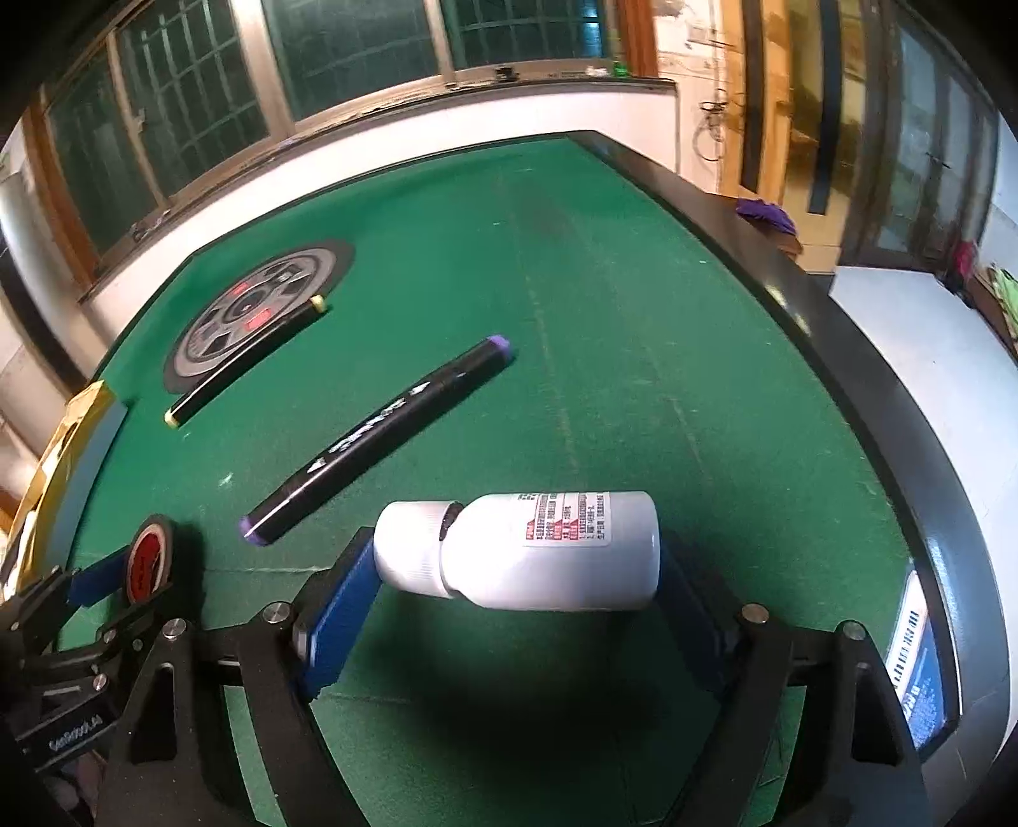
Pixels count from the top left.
Q: To pick up the black marker near [446, 386], how wide is it across?
A: around 1.7 cm
Q: What's the distance to the black marker near [446, 386] from the camera position?
A: around 15.6 cm
